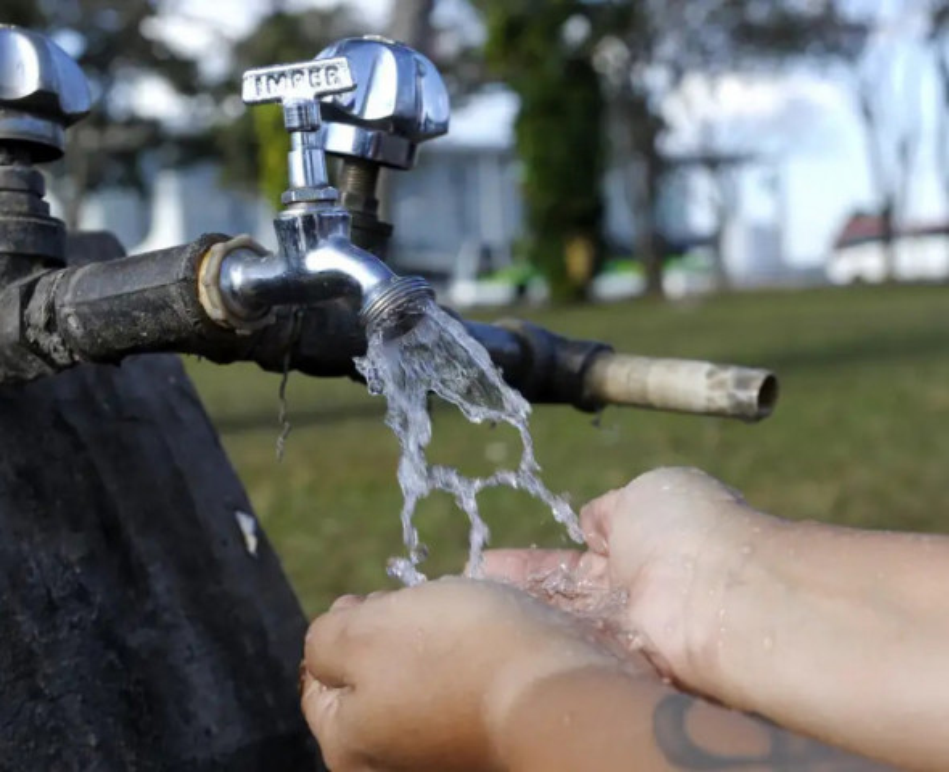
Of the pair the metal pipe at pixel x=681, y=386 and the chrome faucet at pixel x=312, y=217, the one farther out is the metal pipe.
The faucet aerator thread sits 775 mm from the camera.
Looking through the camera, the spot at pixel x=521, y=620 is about 712 mm away.
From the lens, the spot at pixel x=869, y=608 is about 707 mm away.
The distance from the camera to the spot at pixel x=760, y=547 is 738 mm.
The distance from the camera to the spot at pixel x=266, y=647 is 965 mm.
